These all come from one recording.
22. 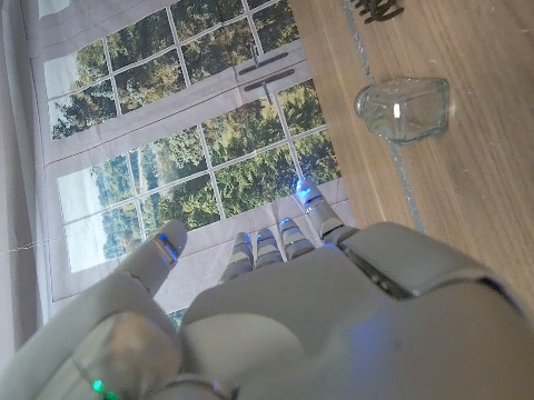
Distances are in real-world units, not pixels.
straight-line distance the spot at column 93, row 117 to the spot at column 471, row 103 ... 771 millimeters
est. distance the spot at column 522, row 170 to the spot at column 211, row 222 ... 502 millimeters
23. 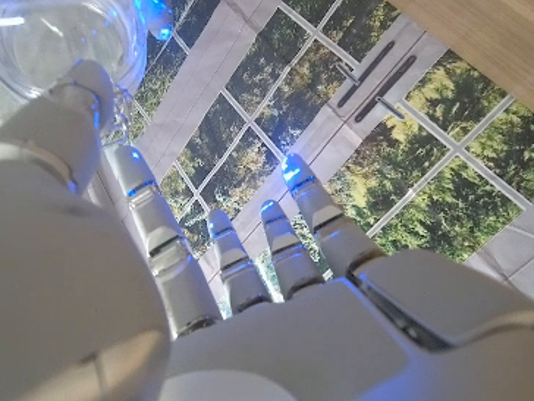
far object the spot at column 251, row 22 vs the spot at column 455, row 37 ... the spot at column 251, row 22
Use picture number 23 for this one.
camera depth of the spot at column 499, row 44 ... 428 millimeters
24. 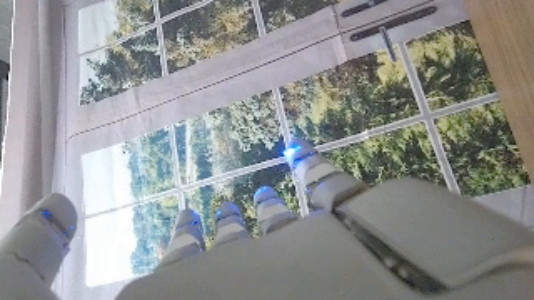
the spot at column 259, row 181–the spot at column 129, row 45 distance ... 386 millimeters
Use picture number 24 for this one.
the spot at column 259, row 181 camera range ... 598 millimeters
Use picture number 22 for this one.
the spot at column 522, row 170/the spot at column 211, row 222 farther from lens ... the spot at column 211, row 222
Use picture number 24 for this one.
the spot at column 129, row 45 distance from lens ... 733 millimeters
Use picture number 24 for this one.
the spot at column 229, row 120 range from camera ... 637 millimeters
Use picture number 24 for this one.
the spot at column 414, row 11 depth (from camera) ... 616 millimeters
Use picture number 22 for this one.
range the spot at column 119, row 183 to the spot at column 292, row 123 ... 445 millimeters
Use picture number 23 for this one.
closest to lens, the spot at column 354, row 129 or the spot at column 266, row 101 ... the spot at column 354, row 129
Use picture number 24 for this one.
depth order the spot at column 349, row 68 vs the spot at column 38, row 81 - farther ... the spot at column 38, row 81
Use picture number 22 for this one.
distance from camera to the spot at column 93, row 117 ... 645 millimeters
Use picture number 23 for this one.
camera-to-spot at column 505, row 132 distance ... 494 millimeters
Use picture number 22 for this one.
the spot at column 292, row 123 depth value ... 589 millimeters
